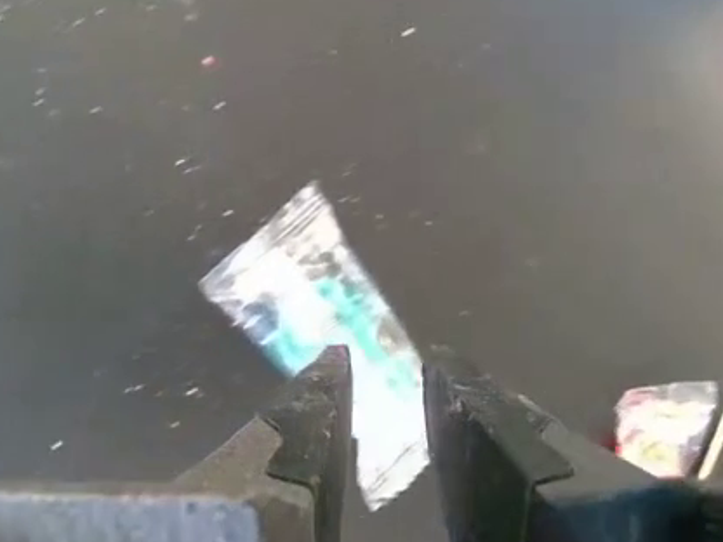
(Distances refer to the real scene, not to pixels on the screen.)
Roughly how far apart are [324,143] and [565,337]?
0.10 meters

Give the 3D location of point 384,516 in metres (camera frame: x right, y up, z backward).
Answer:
(0.007, -0.071, -0.161)

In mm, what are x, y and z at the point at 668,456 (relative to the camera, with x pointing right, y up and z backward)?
(106, -64, -197)

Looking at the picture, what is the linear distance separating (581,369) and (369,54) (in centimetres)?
12.5

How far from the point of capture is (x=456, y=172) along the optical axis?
16.8 centimetres

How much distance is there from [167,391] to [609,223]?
0.15 meters

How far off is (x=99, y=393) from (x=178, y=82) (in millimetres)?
74

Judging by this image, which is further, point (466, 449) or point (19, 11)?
point (19, 11)

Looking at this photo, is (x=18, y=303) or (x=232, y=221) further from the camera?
(x=232, y=221)

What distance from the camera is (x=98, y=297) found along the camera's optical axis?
12.5 cm

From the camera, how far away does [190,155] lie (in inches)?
5.22

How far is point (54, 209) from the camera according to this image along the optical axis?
4.72 inches

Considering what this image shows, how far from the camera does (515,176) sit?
0.584ft

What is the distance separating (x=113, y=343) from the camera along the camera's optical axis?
0.415ft

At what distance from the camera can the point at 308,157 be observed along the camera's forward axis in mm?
146

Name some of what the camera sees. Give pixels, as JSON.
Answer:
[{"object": "clear greenish candy", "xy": [310, 308]}]

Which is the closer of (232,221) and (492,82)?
(232,221)

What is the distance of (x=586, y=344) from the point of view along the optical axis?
0.642 feet
